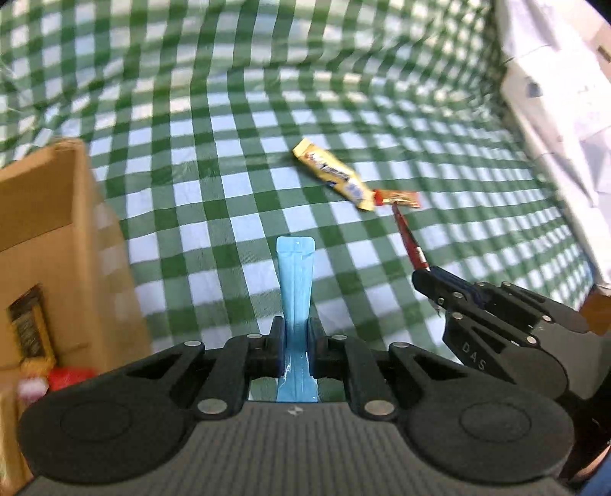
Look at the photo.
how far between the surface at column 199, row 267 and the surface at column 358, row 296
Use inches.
6.6
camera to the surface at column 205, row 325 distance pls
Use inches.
9.9
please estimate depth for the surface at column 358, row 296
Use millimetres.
297
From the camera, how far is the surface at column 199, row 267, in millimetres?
274
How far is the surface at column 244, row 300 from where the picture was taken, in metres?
0.270
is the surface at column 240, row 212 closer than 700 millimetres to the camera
Yes
